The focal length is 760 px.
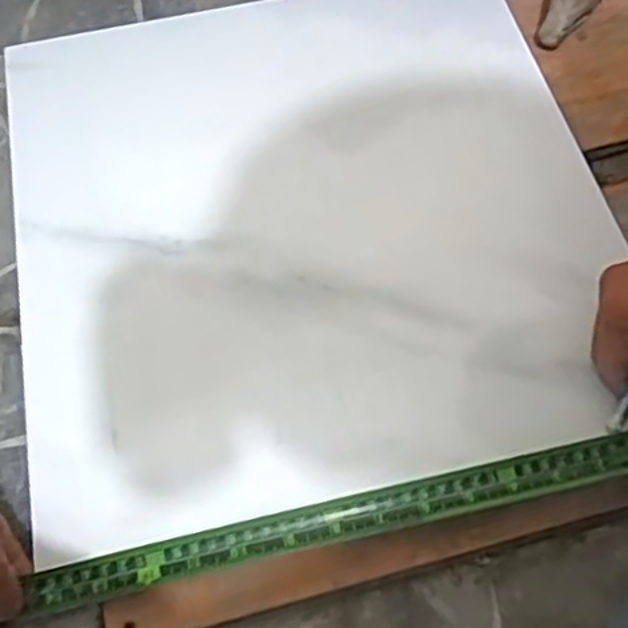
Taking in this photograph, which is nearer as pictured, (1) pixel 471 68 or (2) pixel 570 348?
(2) pixel 570 348

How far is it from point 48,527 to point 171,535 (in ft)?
0.229

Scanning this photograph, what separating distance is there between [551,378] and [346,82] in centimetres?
26.2

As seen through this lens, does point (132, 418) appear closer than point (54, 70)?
Yes

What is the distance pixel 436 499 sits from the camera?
46.2 centimetres

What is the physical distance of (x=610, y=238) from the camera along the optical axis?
0.519 m

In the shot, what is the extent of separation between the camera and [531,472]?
468 millimetres

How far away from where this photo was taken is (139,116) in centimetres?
54.8

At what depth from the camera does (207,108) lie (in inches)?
21.80

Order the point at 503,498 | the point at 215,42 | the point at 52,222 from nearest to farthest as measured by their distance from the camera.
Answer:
1. the point at 503,498
2. the point at 52,222
3. the point at 215,42

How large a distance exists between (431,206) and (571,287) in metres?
0.105

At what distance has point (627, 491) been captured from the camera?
1.569 feet

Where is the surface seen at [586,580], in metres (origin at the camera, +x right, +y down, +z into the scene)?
(0.152, 0.146, 0.479)

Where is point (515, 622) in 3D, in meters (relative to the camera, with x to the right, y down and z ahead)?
(0.110, 0.166, 0.471)

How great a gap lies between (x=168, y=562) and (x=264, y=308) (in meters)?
0.157

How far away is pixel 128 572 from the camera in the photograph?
0.447 meters

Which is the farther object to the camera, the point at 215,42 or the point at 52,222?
the point at 215,42

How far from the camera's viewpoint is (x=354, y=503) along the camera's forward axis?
1.506 feet

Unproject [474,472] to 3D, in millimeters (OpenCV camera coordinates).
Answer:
(90, 87, 467)

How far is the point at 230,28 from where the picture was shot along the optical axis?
576 millimetres

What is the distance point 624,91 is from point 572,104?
0.144ft

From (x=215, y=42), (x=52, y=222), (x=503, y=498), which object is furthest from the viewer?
(x=215, y=42)

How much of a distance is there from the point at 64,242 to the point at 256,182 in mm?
140
